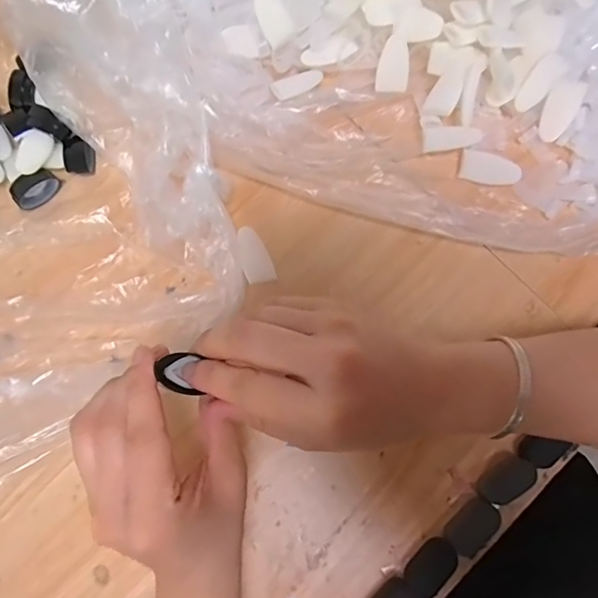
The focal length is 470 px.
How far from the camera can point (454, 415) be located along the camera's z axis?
0.797 ft

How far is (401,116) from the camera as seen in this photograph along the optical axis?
1.221 ft

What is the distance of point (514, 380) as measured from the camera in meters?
0.24

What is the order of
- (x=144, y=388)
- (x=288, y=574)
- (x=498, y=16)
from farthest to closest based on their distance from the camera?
1. (x=498, y=16)
2. (x=288, y=574)
3. (x=144, y=388)

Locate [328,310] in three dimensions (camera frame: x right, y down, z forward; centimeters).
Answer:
(1.4, 0.6, 22.8)

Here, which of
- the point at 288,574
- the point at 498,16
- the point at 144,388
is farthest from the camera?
the point at 498,16

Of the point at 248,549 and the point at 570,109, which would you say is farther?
the point at 570,109

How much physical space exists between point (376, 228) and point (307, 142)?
8.2 centimetres

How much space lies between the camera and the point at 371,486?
1.074ft

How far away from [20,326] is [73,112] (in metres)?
0.16

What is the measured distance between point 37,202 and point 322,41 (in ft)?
0.83

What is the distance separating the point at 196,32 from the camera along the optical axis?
36.0cm

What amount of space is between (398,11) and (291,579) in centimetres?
41.1

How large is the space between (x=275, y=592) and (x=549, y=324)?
267 millimetres

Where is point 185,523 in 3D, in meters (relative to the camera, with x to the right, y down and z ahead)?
(-0.050, 0.100, 0.212)

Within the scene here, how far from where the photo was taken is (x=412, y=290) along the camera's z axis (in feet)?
1.16

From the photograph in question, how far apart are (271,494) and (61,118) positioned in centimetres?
30.8

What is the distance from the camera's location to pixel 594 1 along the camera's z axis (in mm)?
357

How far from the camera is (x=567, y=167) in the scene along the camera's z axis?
1.209ft

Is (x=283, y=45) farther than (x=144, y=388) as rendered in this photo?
Yes

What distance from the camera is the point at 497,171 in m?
0.36

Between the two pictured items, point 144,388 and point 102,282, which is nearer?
point 144,388

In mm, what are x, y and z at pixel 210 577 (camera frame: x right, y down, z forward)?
(-43, 137, 235)
